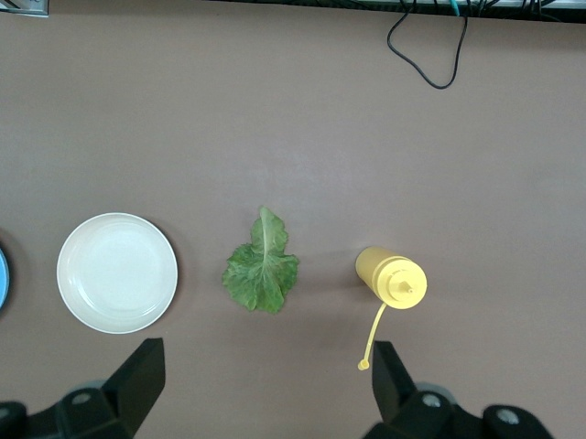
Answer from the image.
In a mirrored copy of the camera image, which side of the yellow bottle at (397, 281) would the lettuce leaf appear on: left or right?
Right.
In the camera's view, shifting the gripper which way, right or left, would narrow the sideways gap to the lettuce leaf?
Left.
